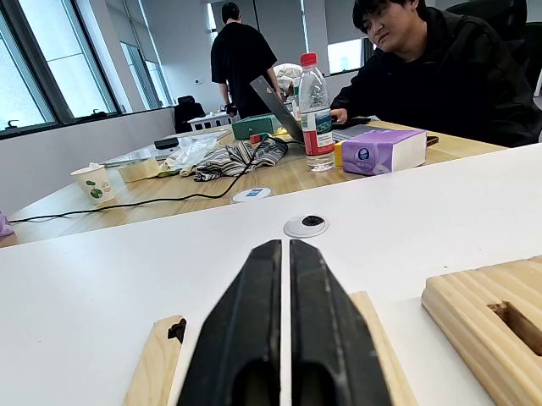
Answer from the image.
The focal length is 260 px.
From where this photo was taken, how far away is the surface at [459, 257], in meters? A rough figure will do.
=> 0.23 meters
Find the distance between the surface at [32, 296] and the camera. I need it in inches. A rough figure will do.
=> 12 inches
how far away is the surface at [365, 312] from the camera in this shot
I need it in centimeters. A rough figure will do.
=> 18 centimeters
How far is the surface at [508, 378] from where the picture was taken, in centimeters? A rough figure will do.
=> 12 centimeters
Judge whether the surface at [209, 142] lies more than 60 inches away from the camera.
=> no
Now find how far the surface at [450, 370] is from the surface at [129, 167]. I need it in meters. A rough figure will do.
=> 0.94 meters
